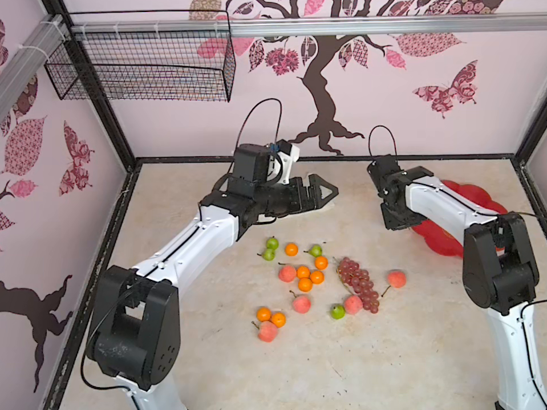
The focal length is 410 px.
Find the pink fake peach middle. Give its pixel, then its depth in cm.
(301, 304), 90.6 cm
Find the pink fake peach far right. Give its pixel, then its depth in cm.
(396, 279), 94.5 cm
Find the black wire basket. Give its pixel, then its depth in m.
(83, 71), 0.972 m
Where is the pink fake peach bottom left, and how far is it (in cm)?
(267, 332), 86.7 cm
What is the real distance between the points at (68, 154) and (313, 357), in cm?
73.7
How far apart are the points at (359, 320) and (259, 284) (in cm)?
24.7
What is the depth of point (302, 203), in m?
0.765
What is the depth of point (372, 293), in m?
0.940
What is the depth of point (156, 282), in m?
0.484
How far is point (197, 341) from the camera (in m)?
0.896
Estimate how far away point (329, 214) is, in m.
1.107
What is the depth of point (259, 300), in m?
0.953
